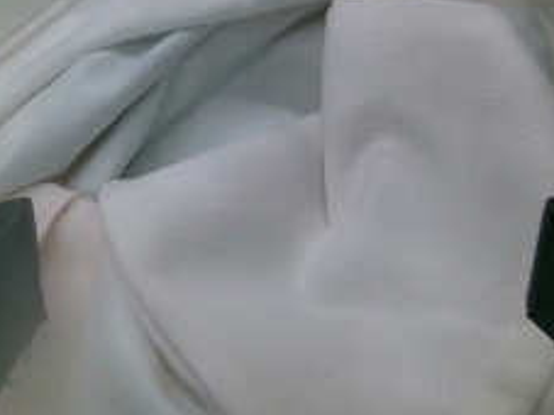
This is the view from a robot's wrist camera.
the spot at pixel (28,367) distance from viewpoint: 15.0 centimeters.
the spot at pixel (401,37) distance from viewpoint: 16.0 centimeters.
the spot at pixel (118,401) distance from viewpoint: 11.9 centimeters.
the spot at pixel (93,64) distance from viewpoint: 19.7 centimeters.
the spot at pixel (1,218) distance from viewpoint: 8.1 centimeters.
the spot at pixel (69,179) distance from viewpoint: 19.2 centimeters.
